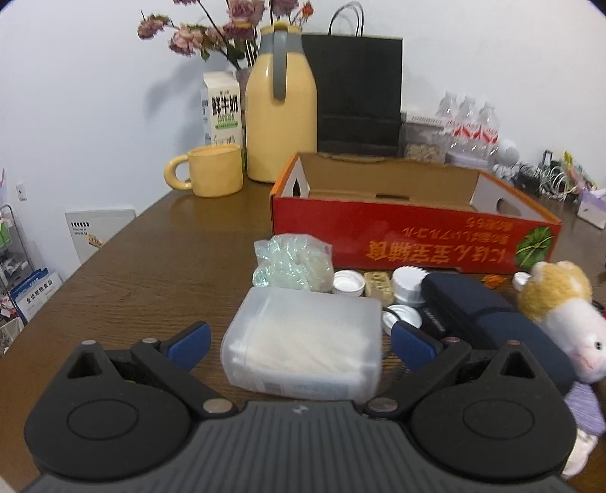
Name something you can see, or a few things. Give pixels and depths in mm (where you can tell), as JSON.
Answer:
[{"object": "yellow flask", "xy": [280, 110], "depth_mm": 449}, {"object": "yellow mug", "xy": [212, 176], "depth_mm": 442}, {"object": "crinkled clear bag", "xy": [292, 262]}]

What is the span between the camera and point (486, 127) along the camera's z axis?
0.592 meters

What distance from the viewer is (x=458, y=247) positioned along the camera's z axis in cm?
24.5

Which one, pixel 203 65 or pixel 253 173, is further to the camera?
pixel 203 65

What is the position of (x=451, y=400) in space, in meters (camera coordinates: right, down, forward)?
(0.037, 0.036, 0.056)

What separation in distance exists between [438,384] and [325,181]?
0.414 metres

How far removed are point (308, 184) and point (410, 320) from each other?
315 mm

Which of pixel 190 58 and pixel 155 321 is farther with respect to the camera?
pixel 190 58

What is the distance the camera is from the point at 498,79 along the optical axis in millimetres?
549

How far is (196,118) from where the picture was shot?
70.4cm

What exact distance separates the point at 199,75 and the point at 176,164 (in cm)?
39.4

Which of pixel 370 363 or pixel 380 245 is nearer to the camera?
pixel 370 363

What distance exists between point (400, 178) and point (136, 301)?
413 millimetres

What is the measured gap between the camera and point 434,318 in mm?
179

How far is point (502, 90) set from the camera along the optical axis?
1.848 feet

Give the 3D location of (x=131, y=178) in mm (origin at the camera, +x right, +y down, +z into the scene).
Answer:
(-572, -252, 806)

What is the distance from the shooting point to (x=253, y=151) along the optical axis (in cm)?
50.3

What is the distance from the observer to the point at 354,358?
133 millimetres
